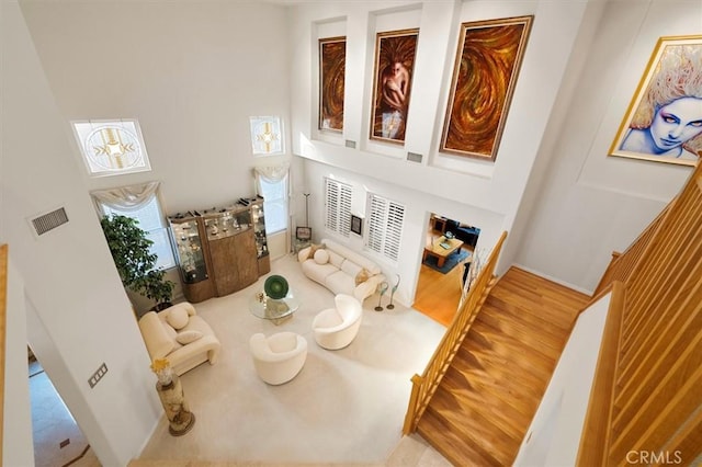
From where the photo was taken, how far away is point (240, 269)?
22.1ft

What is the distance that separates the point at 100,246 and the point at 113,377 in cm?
154

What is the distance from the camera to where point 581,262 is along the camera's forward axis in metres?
4.59

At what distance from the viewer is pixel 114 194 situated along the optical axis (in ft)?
16.6

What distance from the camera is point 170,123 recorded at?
5.45 metres

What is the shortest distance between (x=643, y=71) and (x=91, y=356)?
7.21 metres

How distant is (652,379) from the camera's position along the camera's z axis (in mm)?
1084

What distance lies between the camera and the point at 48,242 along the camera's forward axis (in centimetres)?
247

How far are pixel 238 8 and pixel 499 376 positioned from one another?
25.3 ft

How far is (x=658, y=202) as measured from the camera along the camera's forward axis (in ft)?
12.5

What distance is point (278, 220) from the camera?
26.3 ft

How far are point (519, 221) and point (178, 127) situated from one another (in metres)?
6.41

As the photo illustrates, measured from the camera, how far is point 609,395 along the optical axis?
4.59 ft

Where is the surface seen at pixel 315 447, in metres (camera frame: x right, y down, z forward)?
(-0.49, 2.95, 3.93)

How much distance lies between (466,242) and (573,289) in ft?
17.1

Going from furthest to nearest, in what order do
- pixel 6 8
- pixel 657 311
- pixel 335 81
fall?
1. pixel 335 81
2. pixel 6 8
3. pixel 657 311

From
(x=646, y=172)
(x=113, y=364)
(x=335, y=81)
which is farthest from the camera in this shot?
(x=335, y=81)

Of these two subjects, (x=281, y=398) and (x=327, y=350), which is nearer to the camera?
(x=281, y=398)

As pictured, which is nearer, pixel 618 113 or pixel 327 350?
pixel 618 113

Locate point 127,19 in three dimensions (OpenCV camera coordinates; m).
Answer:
(-3.56, -3.42, 4.55)

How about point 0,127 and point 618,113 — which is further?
point 618,113

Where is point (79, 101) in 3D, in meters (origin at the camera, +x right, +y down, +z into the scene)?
(-4.23, -2.06, 4.45)

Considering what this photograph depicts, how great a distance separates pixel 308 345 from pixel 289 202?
4.02 metres
